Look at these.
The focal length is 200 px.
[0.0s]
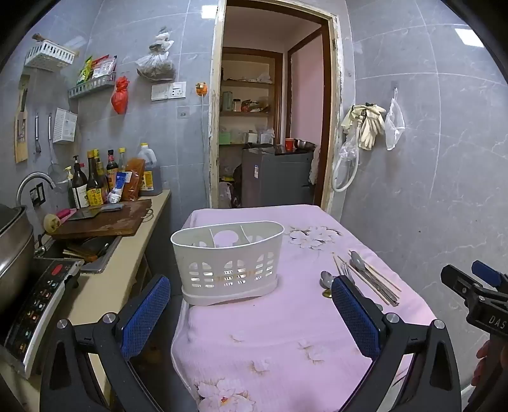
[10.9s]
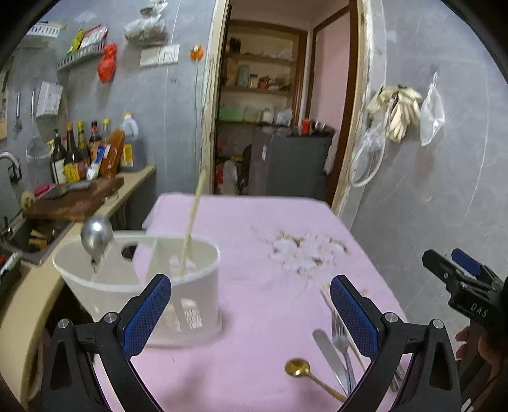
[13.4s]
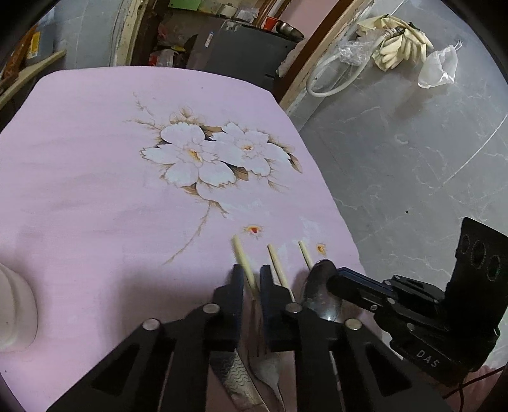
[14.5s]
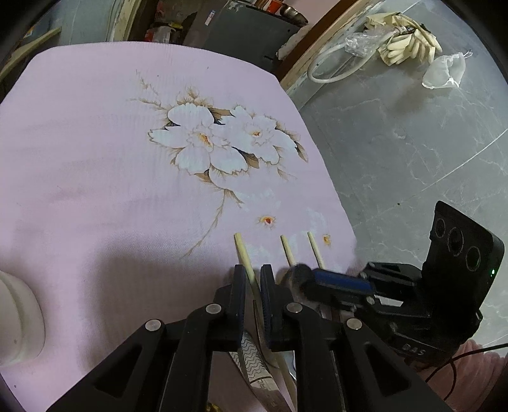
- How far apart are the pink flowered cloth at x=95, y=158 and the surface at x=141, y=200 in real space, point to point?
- 2.2 in.
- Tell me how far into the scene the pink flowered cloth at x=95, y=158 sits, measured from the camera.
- 4.1 in.
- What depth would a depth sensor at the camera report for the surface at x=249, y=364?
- 4.1 in.
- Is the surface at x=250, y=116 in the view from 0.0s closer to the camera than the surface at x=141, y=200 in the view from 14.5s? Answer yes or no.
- No.
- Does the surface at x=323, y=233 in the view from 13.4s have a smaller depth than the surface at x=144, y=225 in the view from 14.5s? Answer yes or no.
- No.
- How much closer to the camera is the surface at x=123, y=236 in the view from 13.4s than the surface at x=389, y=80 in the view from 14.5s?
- 12.2 in.
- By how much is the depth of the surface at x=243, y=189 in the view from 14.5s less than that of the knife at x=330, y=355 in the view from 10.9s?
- 1.3 in.
